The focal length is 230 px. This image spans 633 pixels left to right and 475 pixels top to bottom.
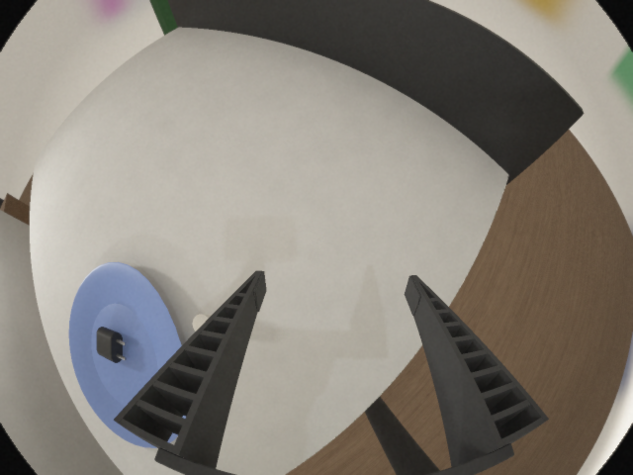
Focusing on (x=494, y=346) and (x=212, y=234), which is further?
(x=494, y=346)

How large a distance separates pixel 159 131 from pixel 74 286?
30.2cm

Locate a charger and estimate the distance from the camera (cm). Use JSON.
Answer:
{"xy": [110, 344], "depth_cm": 16.8}

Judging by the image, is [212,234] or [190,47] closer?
[212,234]

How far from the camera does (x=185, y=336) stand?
0.662 ft

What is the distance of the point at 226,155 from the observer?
0.272 metres

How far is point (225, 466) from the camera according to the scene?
0.151 m

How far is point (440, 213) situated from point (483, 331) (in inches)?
46.72

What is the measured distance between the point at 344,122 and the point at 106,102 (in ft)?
2.227

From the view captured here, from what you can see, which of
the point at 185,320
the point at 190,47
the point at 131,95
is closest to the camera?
the point at 185,320

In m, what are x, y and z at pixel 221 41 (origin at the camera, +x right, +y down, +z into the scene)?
(-0.253, -0.520, 0.407)

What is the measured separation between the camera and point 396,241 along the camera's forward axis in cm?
23.4

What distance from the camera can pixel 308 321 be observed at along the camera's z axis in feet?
0.687

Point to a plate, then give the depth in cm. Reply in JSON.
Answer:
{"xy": [137, 326], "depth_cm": 19.9}

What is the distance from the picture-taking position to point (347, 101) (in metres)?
0.303

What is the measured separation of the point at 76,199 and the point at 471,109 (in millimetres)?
707

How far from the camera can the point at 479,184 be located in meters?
0.258

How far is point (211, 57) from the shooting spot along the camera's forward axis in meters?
0.373

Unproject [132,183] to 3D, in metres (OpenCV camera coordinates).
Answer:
(-0.285, -0.083, 0.265)
